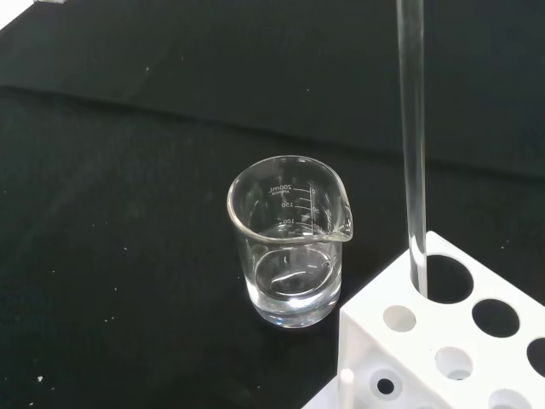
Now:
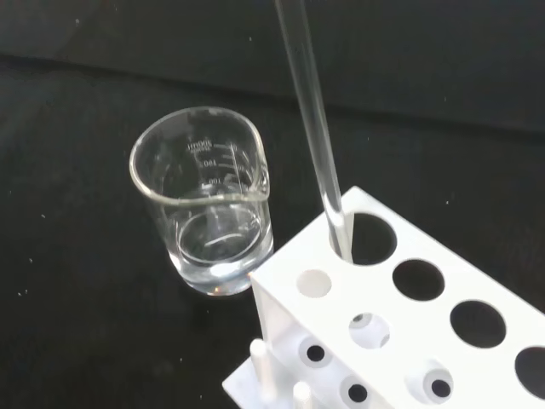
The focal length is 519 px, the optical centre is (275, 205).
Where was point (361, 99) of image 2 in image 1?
hidden
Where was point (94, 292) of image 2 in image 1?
[175, 320]
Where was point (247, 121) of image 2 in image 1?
[329, 168]
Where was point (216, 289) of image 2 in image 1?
[290, 321]
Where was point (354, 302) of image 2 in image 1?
[438, 336]
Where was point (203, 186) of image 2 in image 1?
[280, 224]
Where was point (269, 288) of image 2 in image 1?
[359, 321]
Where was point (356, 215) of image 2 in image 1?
[430, 256]
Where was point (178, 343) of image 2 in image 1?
[255, 371]
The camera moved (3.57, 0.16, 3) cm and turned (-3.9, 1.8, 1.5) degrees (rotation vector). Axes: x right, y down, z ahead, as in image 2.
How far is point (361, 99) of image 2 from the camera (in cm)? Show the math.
Same point in image 1: hidden, so can't triangulate
Depth ≈ 42.3 cm
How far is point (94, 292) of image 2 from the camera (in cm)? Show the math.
Same point in image 1: (175, 320)
Lens distortion: small
With the camera's turn undone = (175, 320) rotated by (3.9, -1.8, -1.5) degrees = (162, 287)
Disparity in x = 162 - 94 = 68 px
Pixels from centre = 162 - 275 = -113 px
Depth = (focal length * move right - pixels from centre * move ahead) / disparity = (519 * 3.57 - (-113) * 3) / 68 = (1852.83 - (-339)) / 68 = 2191.83 / 68 = 32.2 cm
